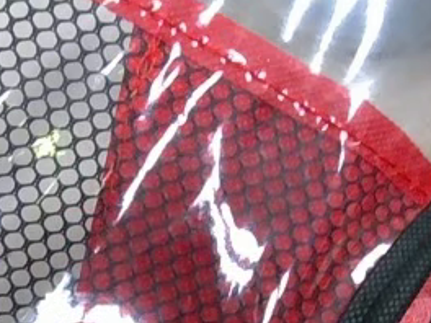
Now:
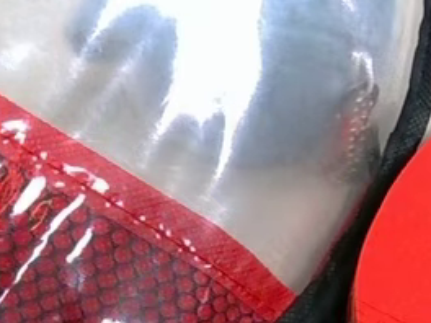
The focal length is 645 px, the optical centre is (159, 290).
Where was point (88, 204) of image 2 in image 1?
[230, 79]
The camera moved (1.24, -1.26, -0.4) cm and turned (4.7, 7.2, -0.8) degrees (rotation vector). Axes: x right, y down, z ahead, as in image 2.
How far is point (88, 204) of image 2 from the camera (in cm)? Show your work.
In image 1: (230, 79)
Lens distortion: small
Corrected for the turn = (230, 79) rotated by (-4.7, -7.2, 0.8) degrees = (150, 138)
Parallax in y = 138 − 204 = -66 px
Pixels from centre = 138 − 290 = -152 px
Depth = (focal length × move down − pixels from centre × move ahead) ÷ parallax = (645 × (-1.26) − (-152) × (-0.4)) ÷ (-66) = (-812.7 − 60.8) ÷ (-66) = -873.5 ÷ (-66) = 13.2 cm
